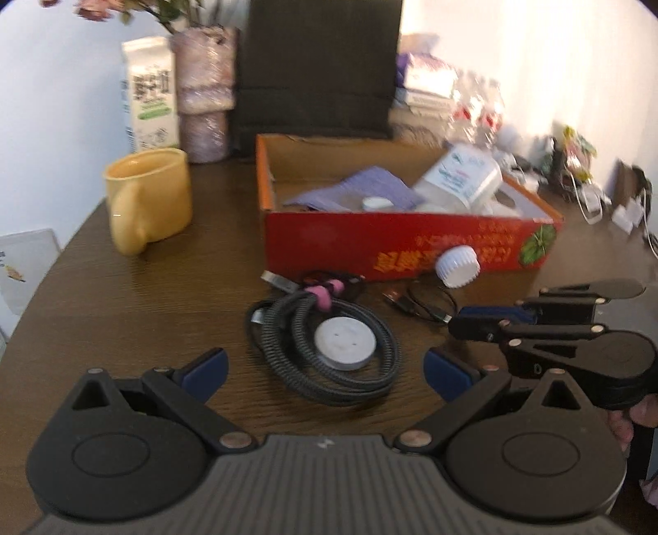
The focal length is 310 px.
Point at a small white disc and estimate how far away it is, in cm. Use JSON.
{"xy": [346, 342], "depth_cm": 20.0}
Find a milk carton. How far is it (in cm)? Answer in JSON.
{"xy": [147, 88], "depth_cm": 33.1}
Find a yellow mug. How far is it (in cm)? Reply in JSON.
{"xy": [149, 190], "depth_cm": 25.1}
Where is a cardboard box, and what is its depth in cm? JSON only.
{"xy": [380, 246], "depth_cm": 23.9}
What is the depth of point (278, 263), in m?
0.230
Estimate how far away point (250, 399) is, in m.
0.171
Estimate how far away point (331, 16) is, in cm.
36.4
